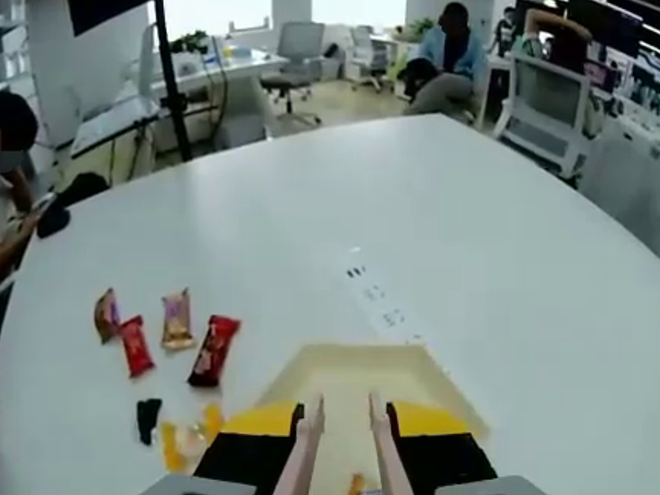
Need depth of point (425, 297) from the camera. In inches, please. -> The depth is 15.0in.
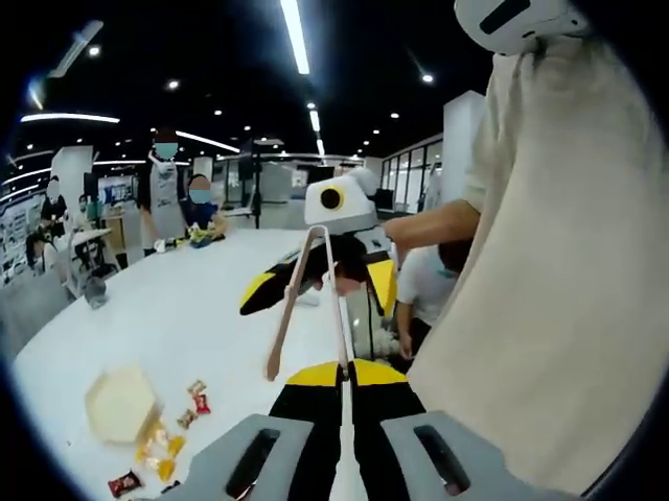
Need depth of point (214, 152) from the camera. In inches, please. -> The depth is 188.1in.
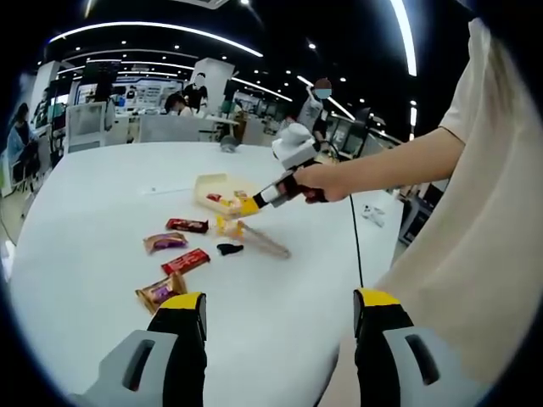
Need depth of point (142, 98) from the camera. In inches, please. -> The depth is 138.0in.
